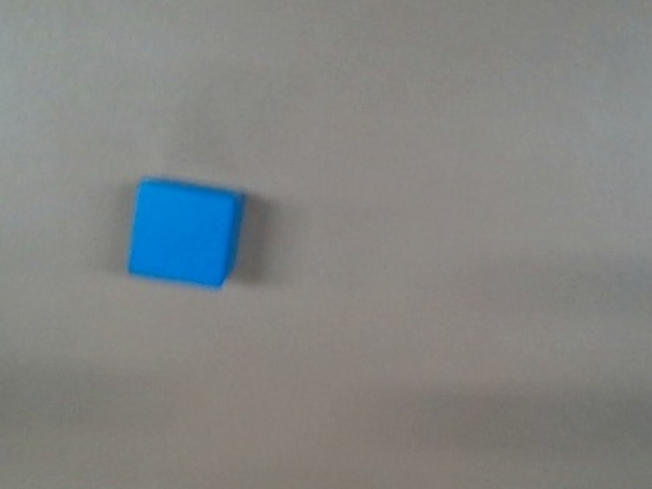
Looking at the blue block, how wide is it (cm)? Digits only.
5.1
